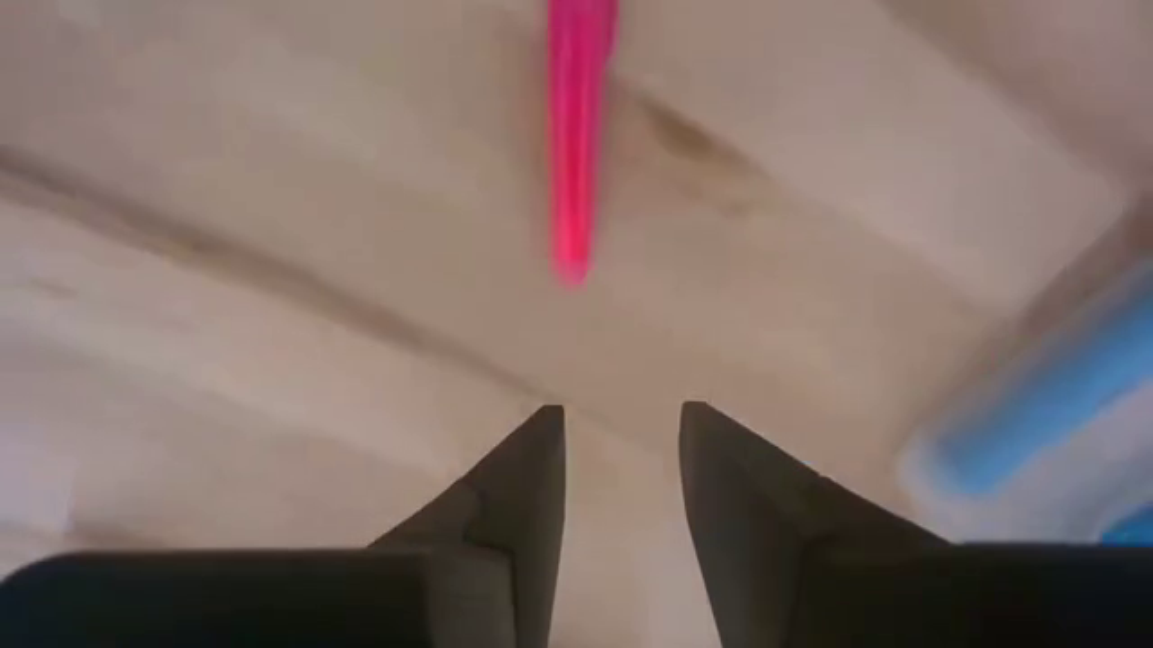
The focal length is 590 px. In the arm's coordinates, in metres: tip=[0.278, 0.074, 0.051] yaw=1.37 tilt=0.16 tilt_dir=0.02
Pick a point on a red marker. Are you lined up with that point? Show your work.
Red marker: pixel (573, 144)
Where the gripper would land: (601, 280)
Error right in the image ~ -0.008 m
Error up in the image ~ 0.039 m
Image right, in the arm's axes = (cos(yaw), sin(yaw)) = (cos(1.37), sin(1.37)) = (0.199, 0.980)
Image up, in the arm's axes = (-sin(yaw), cos(yaw)) = (-0.980, 0.199)
Move = error right * image right + error up * image up = -0.008 * (0.199, 0.980) + 0.039 * (-0.980, 0.199) = (-0.040, 0.000) m
Target = tip + move = (0.278, 0.074) + (-0.040, 0.000) = (0.238, 0.074) m
Distance to move = sqrt((-0.040)**2 + 0.000**2) = 0.040 m
Lined up (within 0.02 m)? 0.040 >= 0.02, so no
